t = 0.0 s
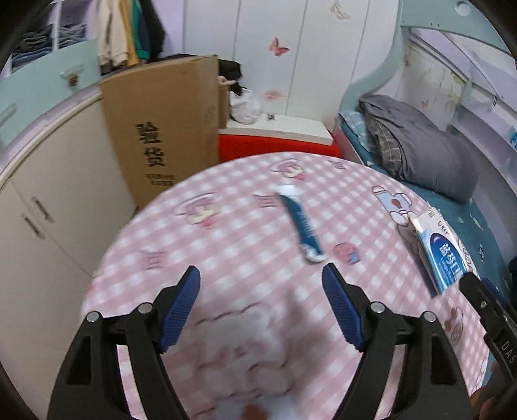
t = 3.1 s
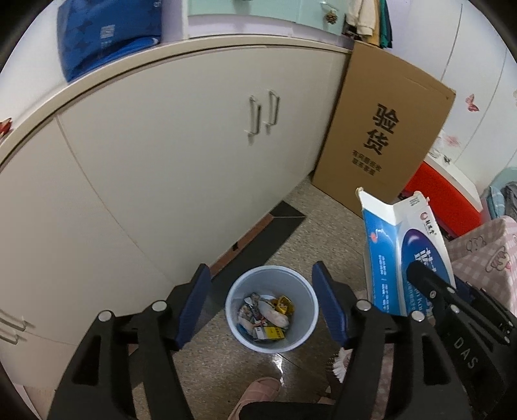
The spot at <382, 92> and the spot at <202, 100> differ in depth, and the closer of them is the spot at <202, 100>.
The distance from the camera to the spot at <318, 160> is 105.8 centimeters.
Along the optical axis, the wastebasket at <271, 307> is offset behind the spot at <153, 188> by 33.4 centimeters.
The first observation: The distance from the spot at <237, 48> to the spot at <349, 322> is 139.3 centimeters.
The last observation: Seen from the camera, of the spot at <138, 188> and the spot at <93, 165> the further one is the spot at <138, 188>.
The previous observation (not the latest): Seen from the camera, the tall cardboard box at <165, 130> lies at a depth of 65.3 centimeters.
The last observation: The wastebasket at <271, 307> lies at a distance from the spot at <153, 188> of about 54.8 centimeters.
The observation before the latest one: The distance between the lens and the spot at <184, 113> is 61.0 centimeters.
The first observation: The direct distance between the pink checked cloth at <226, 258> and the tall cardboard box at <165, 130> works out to 68.8 centimeters.
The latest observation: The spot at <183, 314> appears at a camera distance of 7.2 centimeters.
